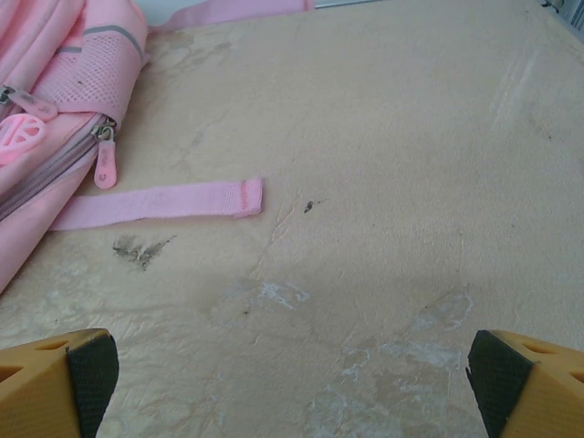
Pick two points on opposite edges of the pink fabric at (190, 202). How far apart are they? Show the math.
Actual span ≈ 12.7 cm
Opposite edges: (62, 212), (261, 197)
Apparent span = sqrt((261 - 62)^2 + (212 - 197)^2) = 200 px
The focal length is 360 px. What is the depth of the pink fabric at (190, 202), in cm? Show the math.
Distance from the camera = focal length * actual span / apparent span = 360 * 12.7 / 200 = 22.9 cm
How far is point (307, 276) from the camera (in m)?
0.179
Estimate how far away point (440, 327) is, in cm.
15.7
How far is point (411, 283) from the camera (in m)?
0.171
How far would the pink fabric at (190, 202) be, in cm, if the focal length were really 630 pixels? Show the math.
Distance from the camera = focal length * actual span / apparent span = 630 * 12.7 / 200 = 40.0 cm
